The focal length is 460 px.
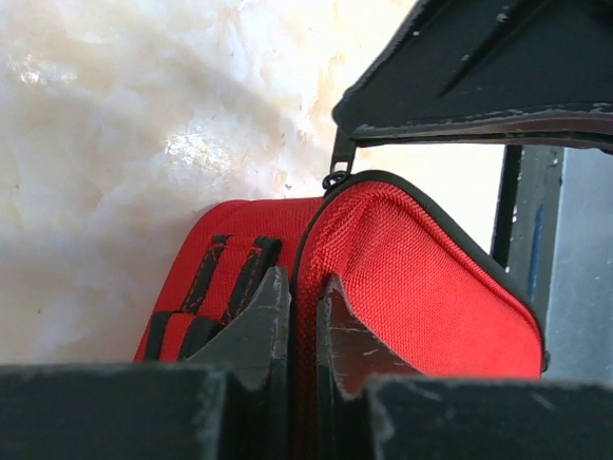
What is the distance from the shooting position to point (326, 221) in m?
0.137

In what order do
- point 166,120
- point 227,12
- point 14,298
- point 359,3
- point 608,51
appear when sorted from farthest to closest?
point 359,3, point 227,12, point 166,120, point 14,298, point 608,51

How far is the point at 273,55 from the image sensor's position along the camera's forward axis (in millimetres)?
245

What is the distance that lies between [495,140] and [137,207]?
141mm

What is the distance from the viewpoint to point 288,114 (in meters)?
0.253

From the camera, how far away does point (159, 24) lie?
19.8 centimetres

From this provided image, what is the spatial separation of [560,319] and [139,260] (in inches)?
21.69

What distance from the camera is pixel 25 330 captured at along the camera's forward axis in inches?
6.42

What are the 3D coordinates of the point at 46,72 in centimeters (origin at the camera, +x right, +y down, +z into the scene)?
(-9.7, -5.9, 16.7)

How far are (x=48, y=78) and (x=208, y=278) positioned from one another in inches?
3.76

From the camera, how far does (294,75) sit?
0.842ft

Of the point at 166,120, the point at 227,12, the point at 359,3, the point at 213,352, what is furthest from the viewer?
the point at 359,3

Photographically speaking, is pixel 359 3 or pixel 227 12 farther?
pixel 359 3

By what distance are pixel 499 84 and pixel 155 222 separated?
14.4 cm

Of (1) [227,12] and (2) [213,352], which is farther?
(1) [227,12]

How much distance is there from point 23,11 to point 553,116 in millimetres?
178

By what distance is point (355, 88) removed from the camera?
15.3 centimetres

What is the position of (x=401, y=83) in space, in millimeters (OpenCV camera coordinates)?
(30, -46, 144)

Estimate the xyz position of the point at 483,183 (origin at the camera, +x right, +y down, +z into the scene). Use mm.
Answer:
(167, -44, 430)

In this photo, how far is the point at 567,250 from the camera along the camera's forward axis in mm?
584

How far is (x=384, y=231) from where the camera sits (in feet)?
0.511

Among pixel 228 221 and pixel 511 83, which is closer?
pixel 511 83

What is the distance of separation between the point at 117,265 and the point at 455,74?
0.146 m
